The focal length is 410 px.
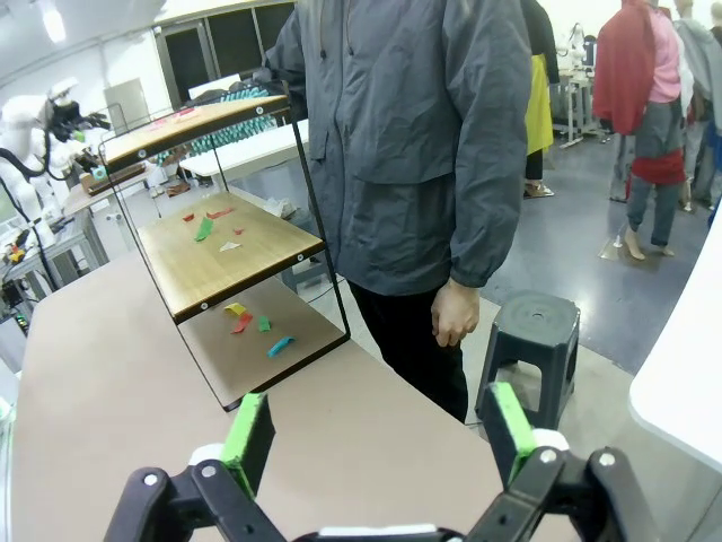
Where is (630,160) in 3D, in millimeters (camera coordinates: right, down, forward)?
(1824, -824, 2252)

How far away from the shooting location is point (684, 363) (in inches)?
15.89

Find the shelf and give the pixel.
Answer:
(227, 243)

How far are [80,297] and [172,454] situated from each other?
0.680m

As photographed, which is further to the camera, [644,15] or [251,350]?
[644,15]

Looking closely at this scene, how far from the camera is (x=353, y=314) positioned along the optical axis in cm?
216.8

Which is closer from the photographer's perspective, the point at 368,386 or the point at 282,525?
the point at 282,525

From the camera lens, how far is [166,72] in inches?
203.55

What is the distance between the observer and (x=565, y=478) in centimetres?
8.8

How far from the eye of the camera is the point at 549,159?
11.192ft

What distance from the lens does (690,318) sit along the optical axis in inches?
18.11

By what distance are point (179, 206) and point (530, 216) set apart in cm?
380.4

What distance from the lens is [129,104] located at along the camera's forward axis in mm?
4930

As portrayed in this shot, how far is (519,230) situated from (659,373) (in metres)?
2.162

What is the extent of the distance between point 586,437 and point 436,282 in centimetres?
90.8

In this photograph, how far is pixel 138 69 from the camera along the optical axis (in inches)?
190.01

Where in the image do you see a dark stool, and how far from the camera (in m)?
[530,329], 1.146 m

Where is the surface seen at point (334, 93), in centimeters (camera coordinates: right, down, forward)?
(-4.4, -31.3, 62.5)

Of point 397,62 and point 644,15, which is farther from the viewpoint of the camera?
point 644,15
